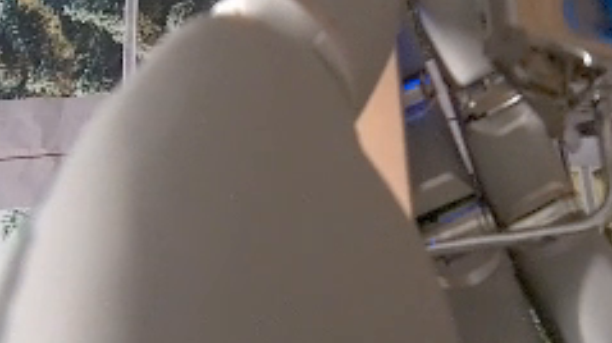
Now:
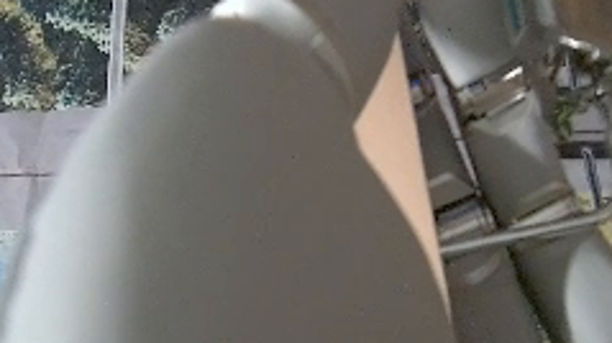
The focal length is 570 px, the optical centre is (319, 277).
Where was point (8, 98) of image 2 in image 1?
[31, 85]
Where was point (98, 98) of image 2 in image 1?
[114, 84]
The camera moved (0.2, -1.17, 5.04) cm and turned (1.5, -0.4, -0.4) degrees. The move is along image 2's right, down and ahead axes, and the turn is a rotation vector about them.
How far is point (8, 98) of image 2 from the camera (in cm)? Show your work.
Match in image 1: (31, 85)
Lens distortion: small, but non-square pixels can throw off triangulation
Depth ≈ 48.9 cm
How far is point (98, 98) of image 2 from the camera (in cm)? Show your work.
Match in image 1: (114, 84)
Lens distortion: small, but non-square pixels can throw off triangulation
Depth ≈ 48.4 cm
